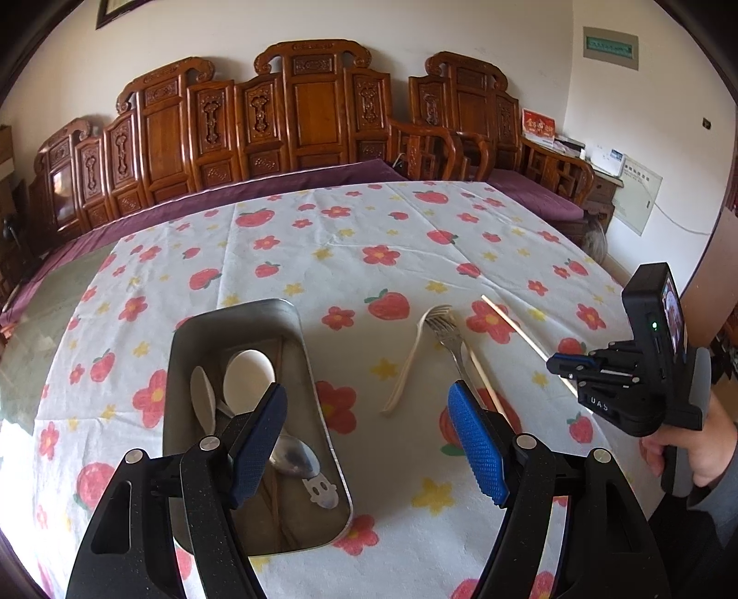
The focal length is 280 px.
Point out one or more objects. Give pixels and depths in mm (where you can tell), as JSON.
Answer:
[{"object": "metal box", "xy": [305, 341]}, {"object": "worktop", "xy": [323, 231], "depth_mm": 453}, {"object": "carved wooden bench", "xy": [295, 120], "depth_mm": 982}, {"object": "metal bin", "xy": [308, 383]}]

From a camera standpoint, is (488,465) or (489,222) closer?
(488,465)

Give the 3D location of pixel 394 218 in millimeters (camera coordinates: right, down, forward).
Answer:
(46, -174, 496)

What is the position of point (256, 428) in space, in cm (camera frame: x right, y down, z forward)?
(-3.8, 3.9, 8.6)

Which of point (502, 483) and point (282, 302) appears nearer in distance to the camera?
point (502, 483)

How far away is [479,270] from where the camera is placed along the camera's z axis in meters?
0.388

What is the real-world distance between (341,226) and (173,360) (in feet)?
1.142

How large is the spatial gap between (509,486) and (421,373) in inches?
7.83

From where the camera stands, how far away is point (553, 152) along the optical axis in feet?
3.426

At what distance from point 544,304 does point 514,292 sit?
0.157 ft

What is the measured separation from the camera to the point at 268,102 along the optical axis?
905 mm

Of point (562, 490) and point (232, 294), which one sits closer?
point (562, 490)

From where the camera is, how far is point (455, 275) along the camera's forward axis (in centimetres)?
37.4

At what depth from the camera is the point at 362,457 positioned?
0.202 meters

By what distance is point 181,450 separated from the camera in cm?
16.3

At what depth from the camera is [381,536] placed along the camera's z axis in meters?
0.156

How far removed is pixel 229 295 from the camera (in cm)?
33.4

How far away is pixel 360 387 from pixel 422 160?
0.919m
